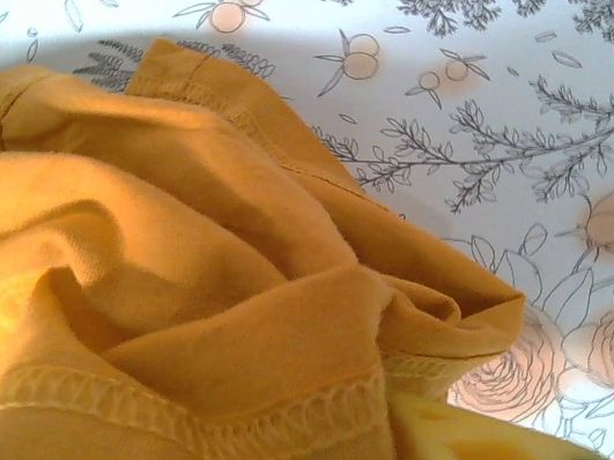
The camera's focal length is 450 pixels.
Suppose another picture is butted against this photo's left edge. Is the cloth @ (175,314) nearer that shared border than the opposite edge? yes
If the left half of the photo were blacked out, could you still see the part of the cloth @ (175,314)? no
